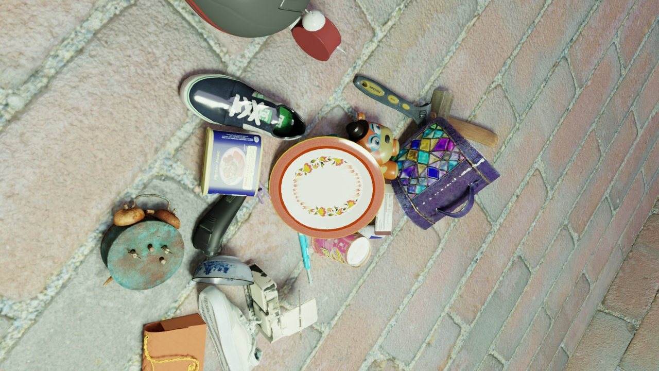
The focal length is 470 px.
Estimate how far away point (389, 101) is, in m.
1.06
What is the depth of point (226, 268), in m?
0.85
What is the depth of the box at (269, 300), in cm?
92.2
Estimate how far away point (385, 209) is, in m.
1.12
